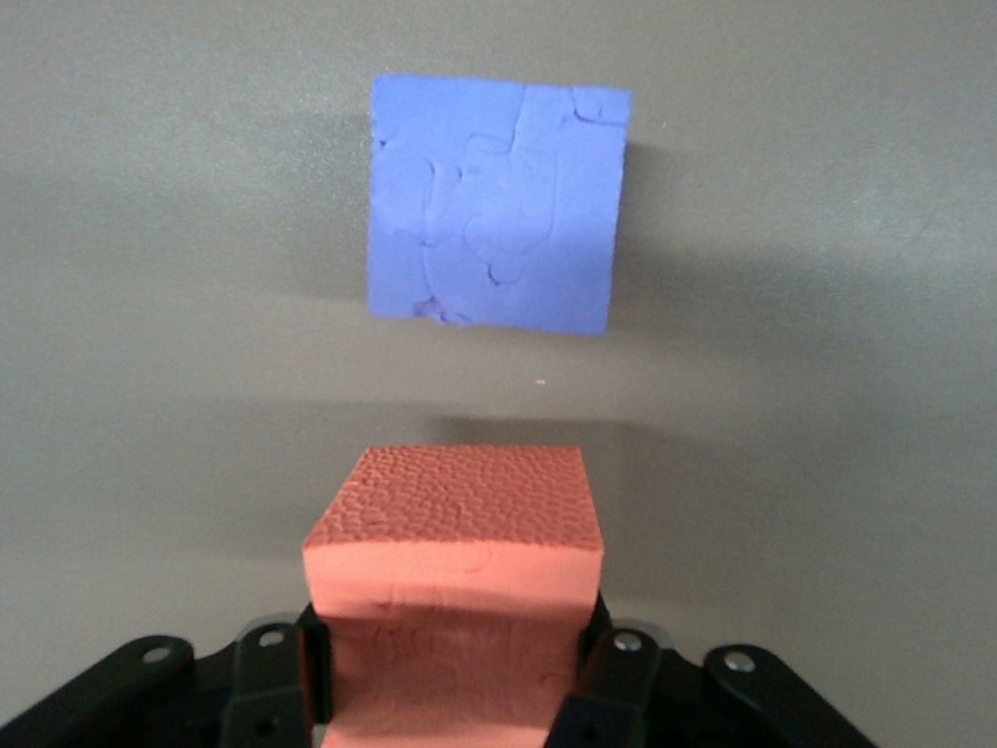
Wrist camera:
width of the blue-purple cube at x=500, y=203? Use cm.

6.1 cm

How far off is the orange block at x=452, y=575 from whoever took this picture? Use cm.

11.7 cm

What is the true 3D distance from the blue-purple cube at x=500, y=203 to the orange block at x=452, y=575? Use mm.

87 mm

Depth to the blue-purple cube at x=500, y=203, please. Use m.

0.148 m

